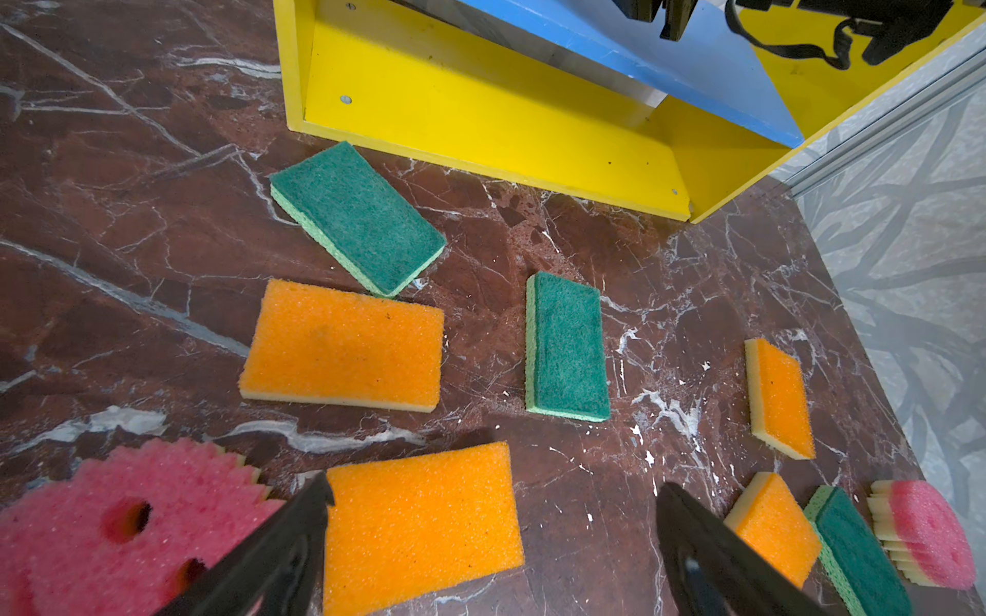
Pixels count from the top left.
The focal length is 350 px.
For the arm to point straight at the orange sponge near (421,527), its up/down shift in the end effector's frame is 4.5 inches down.
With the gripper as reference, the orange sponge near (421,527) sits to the left.
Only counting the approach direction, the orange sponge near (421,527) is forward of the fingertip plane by 2.7 inches.
